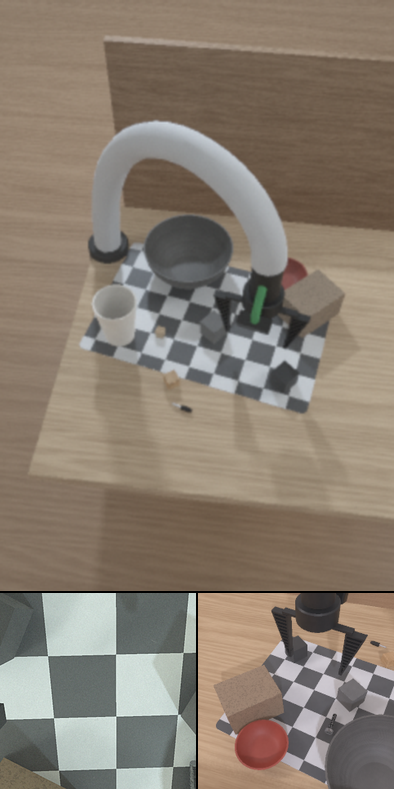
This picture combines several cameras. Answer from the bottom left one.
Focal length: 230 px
lateral/vertical alignment correction for the bolt @ column 194, row 774
(Unit: centimetres) Use a full sentence.
=> The horizontal and vertical correction to target the bolt @ column 194, row 774 is 7.7 cm right and 7.5 cm down.
Can you tell how far the bolt @ column 194, row 774 is from the camera (centimetres)? Use a full sentence.
=> The bolt @ column 194, row 774 is at a depth of 19.0 cm.
